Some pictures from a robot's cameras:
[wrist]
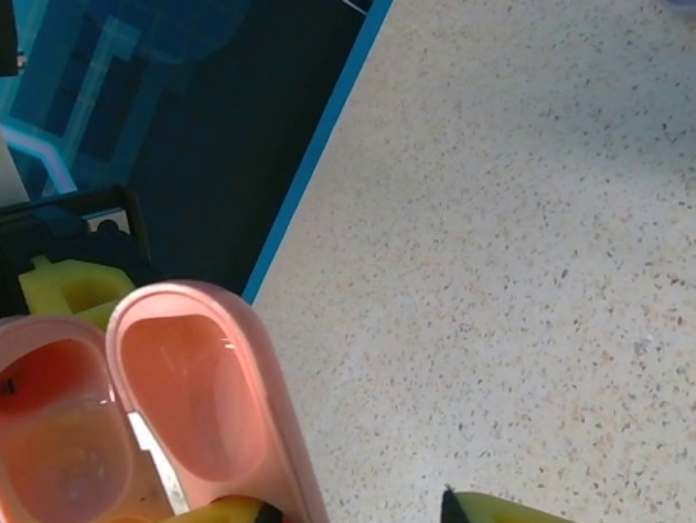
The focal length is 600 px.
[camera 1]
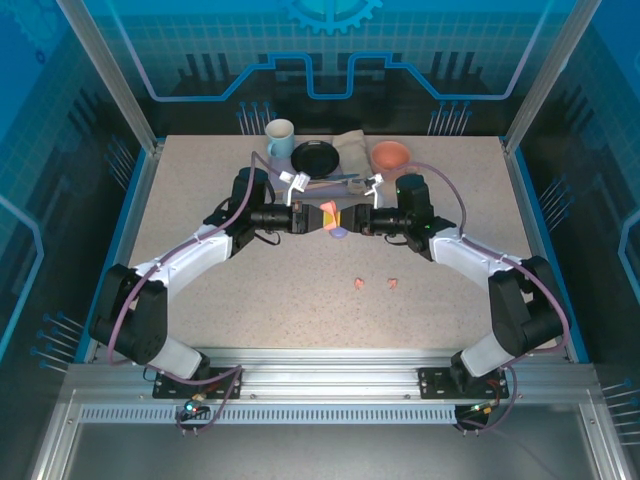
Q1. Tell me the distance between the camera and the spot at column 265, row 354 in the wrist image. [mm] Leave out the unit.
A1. 77

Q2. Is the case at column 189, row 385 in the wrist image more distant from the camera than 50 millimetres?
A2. Yes

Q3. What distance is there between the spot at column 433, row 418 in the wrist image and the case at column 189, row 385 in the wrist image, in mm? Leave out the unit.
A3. 298

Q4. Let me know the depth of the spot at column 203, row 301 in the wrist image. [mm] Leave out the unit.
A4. 79

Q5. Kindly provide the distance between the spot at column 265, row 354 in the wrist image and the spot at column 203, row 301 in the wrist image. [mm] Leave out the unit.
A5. 11

